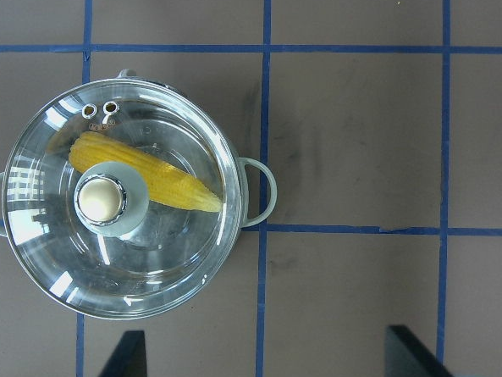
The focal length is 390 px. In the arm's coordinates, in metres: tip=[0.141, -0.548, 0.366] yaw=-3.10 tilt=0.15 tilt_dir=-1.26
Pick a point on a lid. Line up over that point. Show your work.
Lid: pixel (173, 258)
Spot straight below the gripper: (254, 247)
Gap right in the picture ≈ -0.100 m
Gap up in the picture ≈ -0.008 m
Picture right, in the arm's axes = (cos(yaw), sin(yaw)) = (cos(-3.10), sin(-3.10)) = (-0.999, -0.042)
Picture up, in the arm's axes = (-sin(yaw), cos(yaw)) = (0.042, -0.999)
Move = gap right × picture right + gap up × picture up = -0.100 × (-0.999, -0.042) + (-0.008) × (0.042, -0.999) = (0.100, 0.012) m
Target = tip + move = (0.141, -0.548) + (0.100, 0.012) = (0.241, -0.536) m
Length of the move = √(0.100² + 0.012²) = 0.101 m
Lined up before moving (within 0.02 m)? 0.101 ≥ 0.02, so no
